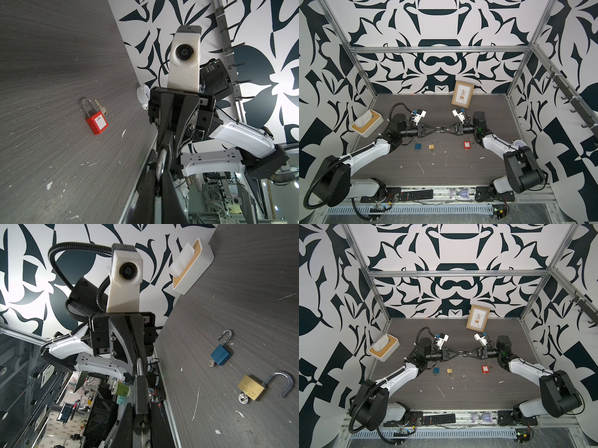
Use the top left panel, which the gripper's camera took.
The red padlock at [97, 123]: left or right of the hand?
left
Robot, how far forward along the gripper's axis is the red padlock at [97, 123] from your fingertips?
8.0 inches
